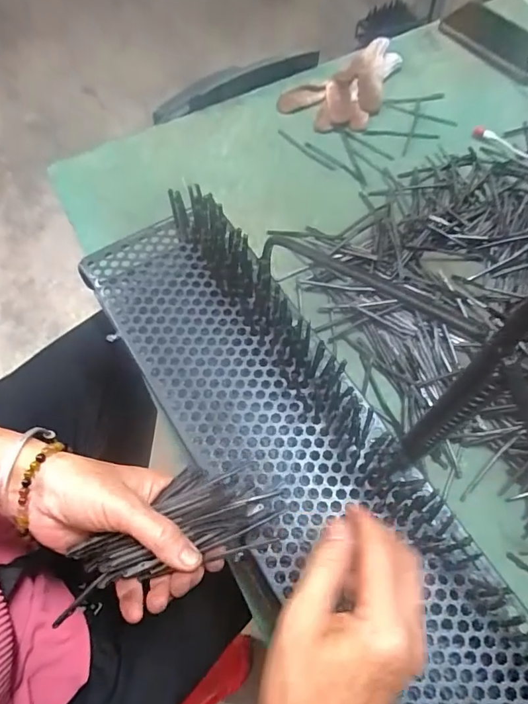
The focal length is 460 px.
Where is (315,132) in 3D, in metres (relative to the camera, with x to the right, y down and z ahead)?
(0.070, -0.279, 0.628)

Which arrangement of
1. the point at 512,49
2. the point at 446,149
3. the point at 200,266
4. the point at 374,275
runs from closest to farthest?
the point at 200,266, the point at 374,275, the point at 446,149, the point at 512,49

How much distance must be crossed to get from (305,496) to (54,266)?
1.295 meters

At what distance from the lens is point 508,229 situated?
534mm

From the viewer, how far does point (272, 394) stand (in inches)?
14.50

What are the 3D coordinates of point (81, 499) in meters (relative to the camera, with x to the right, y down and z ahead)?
(-0.110, 0.091, 0.272)

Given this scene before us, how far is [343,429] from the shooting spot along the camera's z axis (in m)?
0.350

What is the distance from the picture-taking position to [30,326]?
50.28 inches

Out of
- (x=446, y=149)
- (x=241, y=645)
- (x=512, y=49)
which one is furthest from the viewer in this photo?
(x=241, y=645)

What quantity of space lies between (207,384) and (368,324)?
199 mm

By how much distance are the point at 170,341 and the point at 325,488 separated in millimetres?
180

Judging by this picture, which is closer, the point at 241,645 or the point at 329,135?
the point at 329,135

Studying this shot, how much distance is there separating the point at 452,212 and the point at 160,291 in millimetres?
352

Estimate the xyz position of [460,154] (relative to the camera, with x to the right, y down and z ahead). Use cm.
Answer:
(25.1, -24.4, 60.0)

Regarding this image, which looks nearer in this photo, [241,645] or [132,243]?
[132,243]

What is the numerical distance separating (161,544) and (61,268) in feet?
4.242

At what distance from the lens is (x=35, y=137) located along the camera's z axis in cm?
158.4

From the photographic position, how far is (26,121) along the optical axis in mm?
1608

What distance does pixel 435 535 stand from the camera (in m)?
0.304

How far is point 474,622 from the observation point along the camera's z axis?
281mm

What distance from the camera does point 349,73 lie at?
25.60 inches

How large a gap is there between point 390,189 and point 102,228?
1.145 feet
